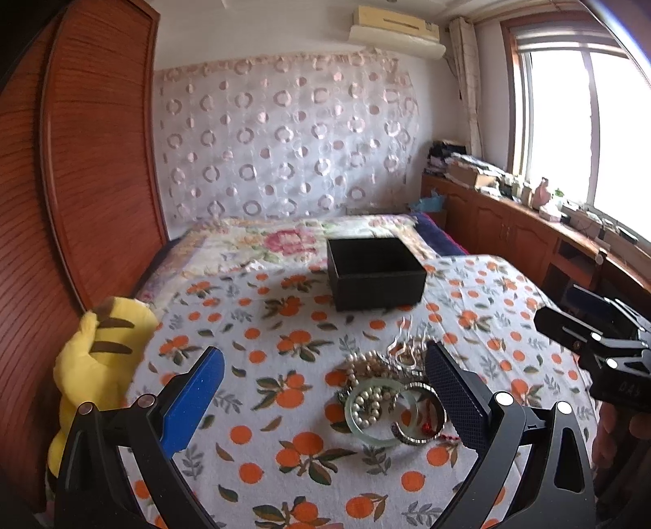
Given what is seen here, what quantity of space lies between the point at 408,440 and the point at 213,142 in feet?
7.353

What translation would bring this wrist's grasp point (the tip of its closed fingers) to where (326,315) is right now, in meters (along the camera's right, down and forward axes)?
(0.003, 0.018, 0.209)

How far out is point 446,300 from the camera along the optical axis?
36.0 centimetres

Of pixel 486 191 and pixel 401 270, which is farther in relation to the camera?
pixel 486 191

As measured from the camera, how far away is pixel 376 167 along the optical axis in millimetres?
2053

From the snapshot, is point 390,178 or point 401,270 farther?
point 390,178

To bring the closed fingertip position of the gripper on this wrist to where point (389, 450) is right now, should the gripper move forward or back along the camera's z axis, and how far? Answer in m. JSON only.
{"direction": "forward", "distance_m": 0.046}

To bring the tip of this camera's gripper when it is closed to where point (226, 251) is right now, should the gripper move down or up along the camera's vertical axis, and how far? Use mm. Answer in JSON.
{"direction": "up", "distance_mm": 154}

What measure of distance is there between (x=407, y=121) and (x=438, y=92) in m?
0.520

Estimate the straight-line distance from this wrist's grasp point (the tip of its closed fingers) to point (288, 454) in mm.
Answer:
132

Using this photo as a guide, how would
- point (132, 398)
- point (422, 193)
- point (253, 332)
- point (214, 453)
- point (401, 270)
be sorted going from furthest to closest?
point (422, 193), point (401, 270), point (253, 332), point (132, 398), point (214, 453)

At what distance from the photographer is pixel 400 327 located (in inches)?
12.36

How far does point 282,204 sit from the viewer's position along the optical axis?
6.950ft

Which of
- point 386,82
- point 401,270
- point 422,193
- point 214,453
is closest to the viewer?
point 214,453

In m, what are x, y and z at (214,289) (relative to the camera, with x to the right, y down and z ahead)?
(-0.187, 0.022, 0.394)

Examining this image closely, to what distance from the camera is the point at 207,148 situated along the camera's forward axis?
174.0 centimetres

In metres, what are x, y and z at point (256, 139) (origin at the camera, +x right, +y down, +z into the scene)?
(-0.569, -1.134, 1.793)

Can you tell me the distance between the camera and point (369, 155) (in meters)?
1.995

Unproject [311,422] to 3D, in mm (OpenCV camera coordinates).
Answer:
(-13, 136, 206)

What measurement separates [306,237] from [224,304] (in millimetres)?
935

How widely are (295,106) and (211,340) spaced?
204.4 centimetres

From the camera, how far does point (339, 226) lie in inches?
54.05

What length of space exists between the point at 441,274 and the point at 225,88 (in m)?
2.148

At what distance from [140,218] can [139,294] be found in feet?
1.345

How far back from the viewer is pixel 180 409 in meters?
0.065

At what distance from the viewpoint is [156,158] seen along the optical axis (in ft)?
5.435

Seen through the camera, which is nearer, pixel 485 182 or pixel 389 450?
pixel 389 450
